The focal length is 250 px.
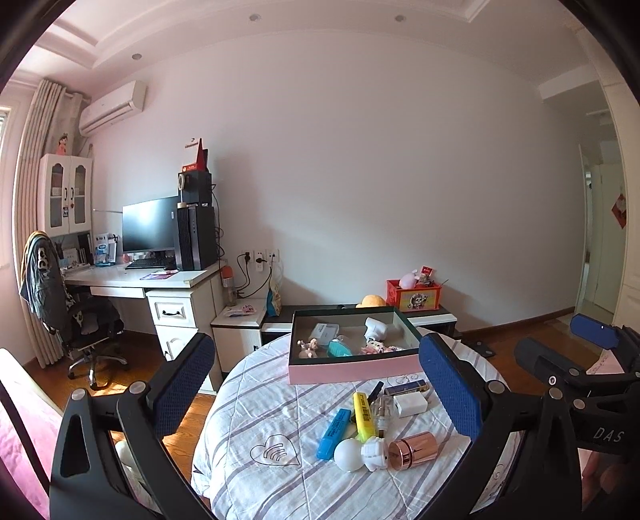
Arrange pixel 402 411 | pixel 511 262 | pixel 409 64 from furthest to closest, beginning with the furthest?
pixel 511 262, pixel 409 64, pixel 402 411

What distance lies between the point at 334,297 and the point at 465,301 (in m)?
1.078

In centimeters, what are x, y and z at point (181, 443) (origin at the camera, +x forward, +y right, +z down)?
(84.5, -66.5, 89.2)

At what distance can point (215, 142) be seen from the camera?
4.887ft

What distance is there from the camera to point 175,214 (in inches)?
48.04

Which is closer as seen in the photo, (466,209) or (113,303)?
(466,209)

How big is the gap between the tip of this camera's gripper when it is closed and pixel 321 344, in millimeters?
402

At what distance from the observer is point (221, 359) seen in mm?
1363

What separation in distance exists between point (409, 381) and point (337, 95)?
175.4 centimetres

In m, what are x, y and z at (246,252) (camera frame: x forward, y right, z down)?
(1.622, -0.460, -0.077)

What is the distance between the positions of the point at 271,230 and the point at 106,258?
1.522m

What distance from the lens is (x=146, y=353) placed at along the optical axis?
157.5 centimetres

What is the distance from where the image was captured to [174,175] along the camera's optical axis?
152.3cm

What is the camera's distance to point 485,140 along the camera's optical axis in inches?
58.29

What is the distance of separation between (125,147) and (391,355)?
236.8 centimetres

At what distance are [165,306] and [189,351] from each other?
1280mm

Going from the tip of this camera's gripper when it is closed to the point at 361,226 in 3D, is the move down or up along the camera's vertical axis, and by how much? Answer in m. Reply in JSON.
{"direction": "up", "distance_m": 0.279}

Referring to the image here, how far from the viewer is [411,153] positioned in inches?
59.76

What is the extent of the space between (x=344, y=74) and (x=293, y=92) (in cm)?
40.6

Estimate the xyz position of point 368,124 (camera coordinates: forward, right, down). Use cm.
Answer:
(148.4, 37.3, -96.1)

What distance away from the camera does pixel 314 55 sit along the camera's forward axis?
1.372m

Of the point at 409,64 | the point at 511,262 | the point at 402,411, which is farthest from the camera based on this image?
the point at 511,262

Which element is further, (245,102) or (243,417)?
(245,102)

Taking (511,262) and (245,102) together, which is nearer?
(245,102)

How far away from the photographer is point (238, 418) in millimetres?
327

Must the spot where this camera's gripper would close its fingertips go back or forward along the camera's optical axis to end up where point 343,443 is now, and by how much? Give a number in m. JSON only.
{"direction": "forward", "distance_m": 0.120}

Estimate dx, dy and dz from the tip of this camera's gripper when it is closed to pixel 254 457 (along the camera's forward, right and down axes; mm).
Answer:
(122, -82, 230)
